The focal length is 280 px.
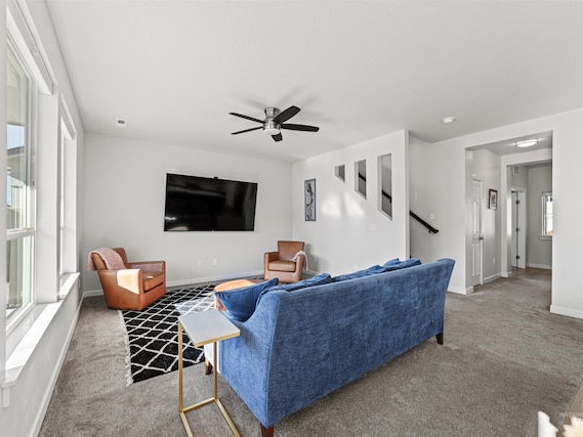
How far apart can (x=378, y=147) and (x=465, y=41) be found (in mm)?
2525

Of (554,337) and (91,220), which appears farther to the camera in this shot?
(91,220)

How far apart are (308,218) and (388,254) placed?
2.15m

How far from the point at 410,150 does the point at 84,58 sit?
4.83 m

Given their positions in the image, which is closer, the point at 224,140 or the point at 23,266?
the point at 23,266

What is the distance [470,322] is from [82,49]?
4.78 meters

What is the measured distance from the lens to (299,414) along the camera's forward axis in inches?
69.1

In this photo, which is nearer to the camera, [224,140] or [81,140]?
[81,140]

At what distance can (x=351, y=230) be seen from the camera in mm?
5319

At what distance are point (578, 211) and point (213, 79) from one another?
465 centimetres

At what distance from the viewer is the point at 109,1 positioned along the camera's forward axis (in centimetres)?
178

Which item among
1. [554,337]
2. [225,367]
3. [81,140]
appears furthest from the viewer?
[81,140]

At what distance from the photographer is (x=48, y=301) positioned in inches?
81.3

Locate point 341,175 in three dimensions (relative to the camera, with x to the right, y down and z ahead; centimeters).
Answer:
(103, -89, 583)

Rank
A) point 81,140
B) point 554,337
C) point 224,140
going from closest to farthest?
point 554,337, point 81,140, point 224,140

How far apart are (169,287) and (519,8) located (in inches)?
213

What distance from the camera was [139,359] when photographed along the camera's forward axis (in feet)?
7.80

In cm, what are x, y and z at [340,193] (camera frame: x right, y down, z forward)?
(96, -48, 555)

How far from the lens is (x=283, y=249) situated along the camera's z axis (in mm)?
5748

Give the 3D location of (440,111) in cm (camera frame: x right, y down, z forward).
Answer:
(187, -136, 362)

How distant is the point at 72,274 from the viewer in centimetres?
310

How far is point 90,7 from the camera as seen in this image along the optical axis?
71.9 inches

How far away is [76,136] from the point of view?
130 inches
